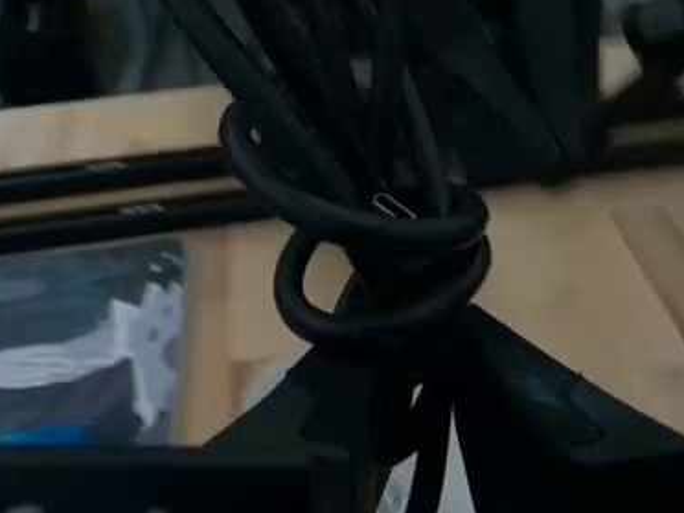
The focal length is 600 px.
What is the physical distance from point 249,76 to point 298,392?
4.5cm

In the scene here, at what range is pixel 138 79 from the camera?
2076 millimetres

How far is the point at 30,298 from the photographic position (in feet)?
1.323

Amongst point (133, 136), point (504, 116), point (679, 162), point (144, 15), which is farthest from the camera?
point (144, 15)

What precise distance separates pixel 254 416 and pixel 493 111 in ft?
0.440

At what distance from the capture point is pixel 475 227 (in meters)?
0.094

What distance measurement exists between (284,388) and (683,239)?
1.380ft

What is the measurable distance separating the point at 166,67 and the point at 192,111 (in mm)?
1754

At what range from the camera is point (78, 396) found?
1.166 feet

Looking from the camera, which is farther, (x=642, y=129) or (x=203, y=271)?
(x=642, y=129)

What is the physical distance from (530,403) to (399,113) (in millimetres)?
53

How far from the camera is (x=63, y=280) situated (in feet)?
1.353

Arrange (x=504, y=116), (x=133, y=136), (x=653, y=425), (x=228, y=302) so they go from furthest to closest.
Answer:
(x=133, y=136) → (x=228, y=302) → (x=504, y=116) → (x=653, y=425)

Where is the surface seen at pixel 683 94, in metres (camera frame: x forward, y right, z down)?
(0.488, 0.291, -0.138)

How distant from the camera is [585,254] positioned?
1.336ft

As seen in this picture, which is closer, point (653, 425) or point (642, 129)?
point (653, 425)

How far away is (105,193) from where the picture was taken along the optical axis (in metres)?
0.466

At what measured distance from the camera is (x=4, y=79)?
6.372 feet

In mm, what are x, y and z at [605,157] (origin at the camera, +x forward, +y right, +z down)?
(451, 205, -77)

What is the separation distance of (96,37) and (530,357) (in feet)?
8.300

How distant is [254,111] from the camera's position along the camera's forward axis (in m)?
0.089

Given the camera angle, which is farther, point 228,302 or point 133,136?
point 133,136

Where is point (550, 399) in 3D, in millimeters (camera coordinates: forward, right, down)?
(69, 25, 17)
